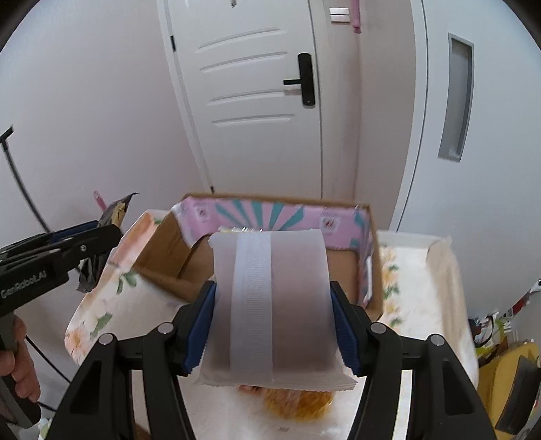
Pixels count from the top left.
> How far are the surface at (435, 121) and the surface at (268, 308) from each other? Give it in m.
approximately 0.319 m
> How far are the surface at (306, 94) and the surface at (348, 218) from each other? Give it in m.
approximately 0.844 m
> How far are the surface at (240, 321) and the surface at (191, 273) from each other? Give it in m.
approximately 0.296 m
> Tell me the distance between the camera and the surface at (268, 308). Give it in m.
approximately 0.090 m
> how far away is the surface at (348, 218) from the camera in this shot
Give it in m.
approximately 0.304 m
